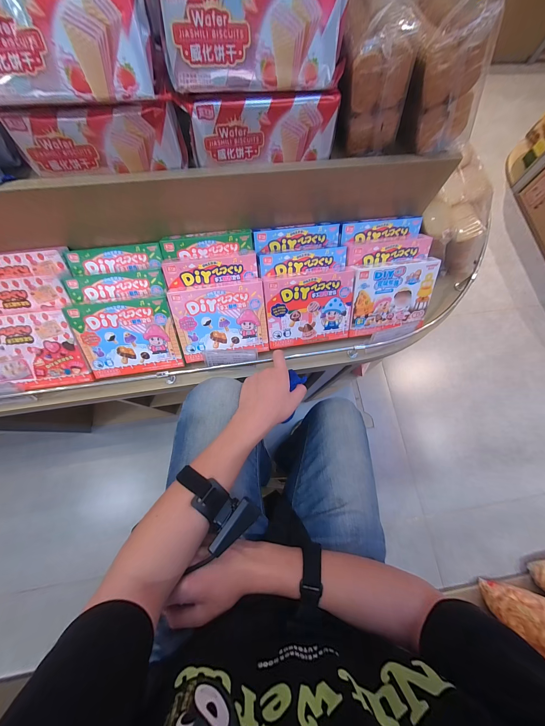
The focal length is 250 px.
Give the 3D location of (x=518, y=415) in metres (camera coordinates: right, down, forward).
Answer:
(1.054, 0.223, 1.086)

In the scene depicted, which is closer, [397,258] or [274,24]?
[274,24]

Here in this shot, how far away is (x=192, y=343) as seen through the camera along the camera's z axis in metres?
0.441

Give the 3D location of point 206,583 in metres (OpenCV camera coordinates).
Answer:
(-0.079, 0.264, 0.304)

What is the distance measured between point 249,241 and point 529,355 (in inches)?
57.99

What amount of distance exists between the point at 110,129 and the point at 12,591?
1.554m

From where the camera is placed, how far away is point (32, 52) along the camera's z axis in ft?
0.797

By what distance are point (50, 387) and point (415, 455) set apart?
1193 mm

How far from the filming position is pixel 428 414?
1105 millimetres

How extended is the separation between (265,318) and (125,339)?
235mm

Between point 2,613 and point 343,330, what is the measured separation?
1.575 m

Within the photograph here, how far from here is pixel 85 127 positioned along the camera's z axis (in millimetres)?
293

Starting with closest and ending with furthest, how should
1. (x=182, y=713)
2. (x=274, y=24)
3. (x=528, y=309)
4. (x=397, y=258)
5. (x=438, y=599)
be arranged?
(x=182, y=713) < (x=274, y=24) < (x=438, y=599) < (x=397, y=258) < (x=528, y=309)

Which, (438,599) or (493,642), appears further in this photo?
(438,599)

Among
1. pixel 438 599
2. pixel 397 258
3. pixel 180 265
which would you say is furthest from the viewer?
pixel 397 258

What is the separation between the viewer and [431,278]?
1.490 ft

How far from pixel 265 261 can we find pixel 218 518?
0.382 m

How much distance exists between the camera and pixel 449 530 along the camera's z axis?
962mm

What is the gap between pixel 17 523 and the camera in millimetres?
1036

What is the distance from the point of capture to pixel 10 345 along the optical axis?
1.327ft

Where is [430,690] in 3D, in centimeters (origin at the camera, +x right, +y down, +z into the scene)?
(13.1, 27.2, 21.1)

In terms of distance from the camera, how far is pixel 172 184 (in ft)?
1.414
